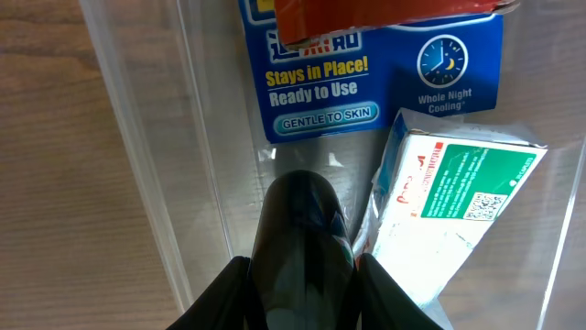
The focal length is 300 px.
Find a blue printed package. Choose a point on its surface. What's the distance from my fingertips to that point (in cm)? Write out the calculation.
Where the fingertips would meet: pixel (291, 271), depth ≈ 9.5 cm
Blue printed package: pixel (336, 86), depth ≈ 12.0 cm
Forward = object depth - fingertip depth = 12.0 - 9.5 = 2.5 cm
Right of the fingertips ≈ 1.8 cm
Down from the fingertips ≈ -6.6 cm
Total distance = sqrt(forward^2 + right^2 + down^2) = sqrt(2.5^2 + 1.8^2 + (-6.6)^2) = 7.3 cm
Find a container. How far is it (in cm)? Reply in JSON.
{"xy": [206, 163], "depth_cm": 17.0}
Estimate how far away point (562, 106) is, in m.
0.157
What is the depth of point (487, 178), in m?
0.112
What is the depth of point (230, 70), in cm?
15.2
